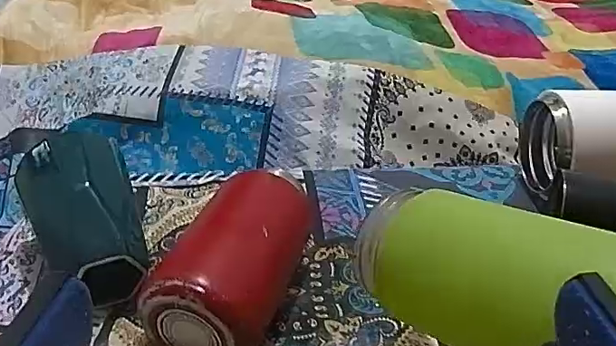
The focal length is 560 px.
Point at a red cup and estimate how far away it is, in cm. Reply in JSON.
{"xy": [225, 278], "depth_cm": 23.4}
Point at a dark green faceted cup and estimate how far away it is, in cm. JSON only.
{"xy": [83, 219], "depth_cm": 27.0}
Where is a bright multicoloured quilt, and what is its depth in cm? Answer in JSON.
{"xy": [504, 27], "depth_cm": 89.1}
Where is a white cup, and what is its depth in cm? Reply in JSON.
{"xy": [608, 136], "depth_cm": 35.8}
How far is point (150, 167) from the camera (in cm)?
55.7
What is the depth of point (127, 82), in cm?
59.6
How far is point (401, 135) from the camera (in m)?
0.635
